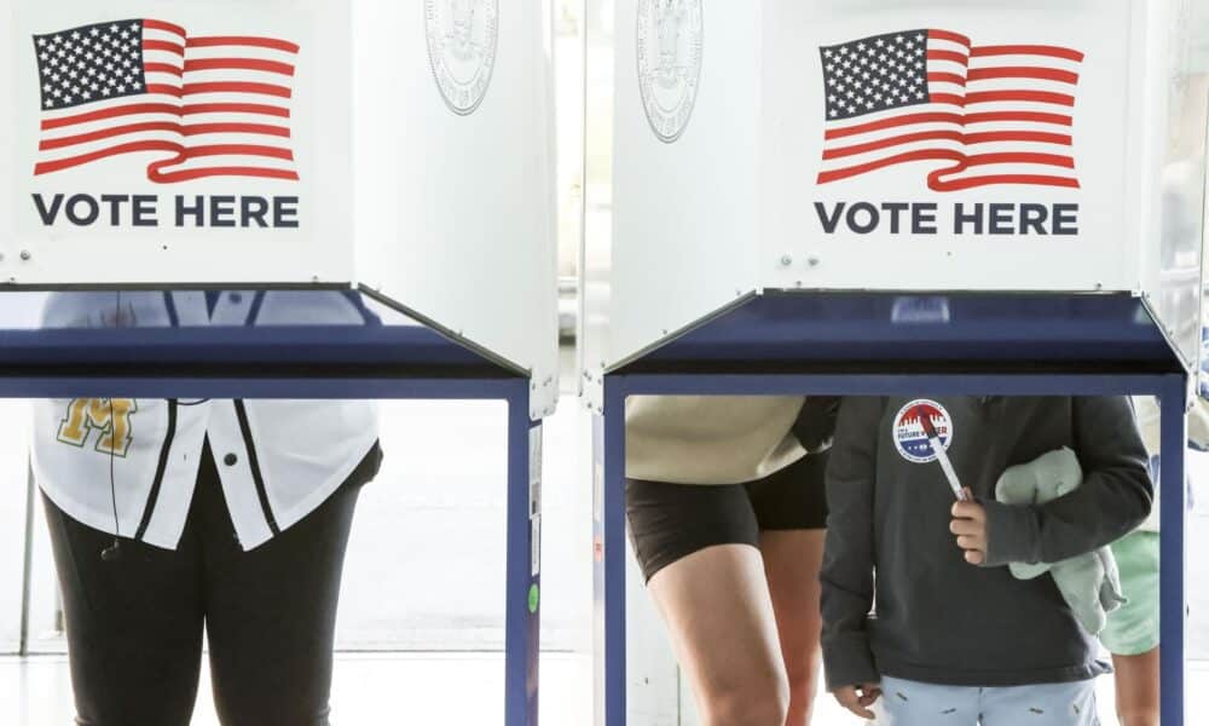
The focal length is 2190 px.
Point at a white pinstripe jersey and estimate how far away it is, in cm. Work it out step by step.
Location: (175, 432)
Endpoints: (33, 447), (376, 410)
Size in pixels = sqrt((376 - 33)^2 + (447 - 410)^2) = 345 px
Real size: about 43.9 cm
Distance from the camera = focal length * real size / size in pixels = 2190 * 43.9 / 345 = 278.7 cm
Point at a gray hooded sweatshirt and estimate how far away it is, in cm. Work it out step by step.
Location: (930, 559)
Endpoints: (823, 658), (1128, 404)
Size in pixels = sqrt((1128 - 823)^2 + (658 - 404)^2) = 397 px
Real size: about 50.5 cm
Distance from the camera = focal length * real size / size in pixels = 2190 * 50.5 / 397 = 278.6 cm
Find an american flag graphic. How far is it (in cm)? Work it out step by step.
Location: (165, 102)
Endpoints: (41, 90), (288, 111)
Size in pixels = sqrt((288 - 41)^2 + (111 - 90)^2) = 248 px
Real size: about 24.6 cm
Distance from the camera = focal length * real size / size in pixels = 2190 * 24.6 / 248 = 217.2 cm
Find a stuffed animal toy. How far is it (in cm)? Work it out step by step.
Location: (1075, 571)
Endpoints: (1029, 462), (1102, 629)
Size in pixels = sqrt((1102 - 1029)^2 + (629 - 462)^2) = 182 px
Real size: about 22.8 cm
Distance from the camera = focal length * real size / size in pixels = 2190 * 22.8 / 182 = 274.4 cm
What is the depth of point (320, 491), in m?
2.81
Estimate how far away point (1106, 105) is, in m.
2.25
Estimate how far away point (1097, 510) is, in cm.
270.6
